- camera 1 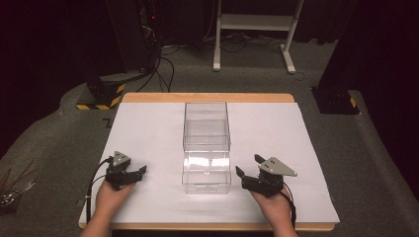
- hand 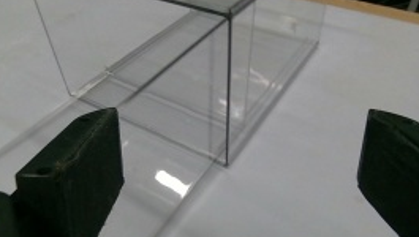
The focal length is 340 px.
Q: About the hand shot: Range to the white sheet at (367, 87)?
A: Roughly 11.7 inches from the viewpoint.
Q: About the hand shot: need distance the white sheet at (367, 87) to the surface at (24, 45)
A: Roughly 13.7 inches in a straight line.
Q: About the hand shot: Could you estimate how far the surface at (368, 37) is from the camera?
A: It's roughly 14.1 inches from the lens.
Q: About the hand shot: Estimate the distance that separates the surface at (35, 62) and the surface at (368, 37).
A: Close to 13.5 inches.
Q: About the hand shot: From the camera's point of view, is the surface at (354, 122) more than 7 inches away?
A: Yep
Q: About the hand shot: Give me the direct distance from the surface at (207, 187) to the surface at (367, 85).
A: 6.8 inches
